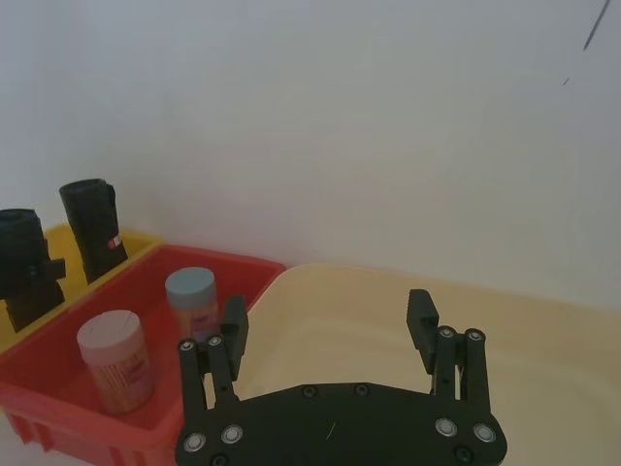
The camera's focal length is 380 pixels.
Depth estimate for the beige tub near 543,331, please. 38 centimetres
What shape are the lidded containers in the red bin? Roughly cylindrical
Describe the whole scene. An open black gripper is held in front of a row of plastic bins against a plain, pale wall. The yellow bin on the left holds dark, roughly cylindrical objects, and the red bin next to it holds two lidded containers. The large beige bin on the right looks empty.
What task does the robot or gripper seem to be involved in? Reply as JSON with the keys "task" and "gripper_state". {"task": "sorting or moving items between bins", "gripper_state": "open and empty"}
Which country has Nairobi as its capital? Nairobi is the capital of Kenya.
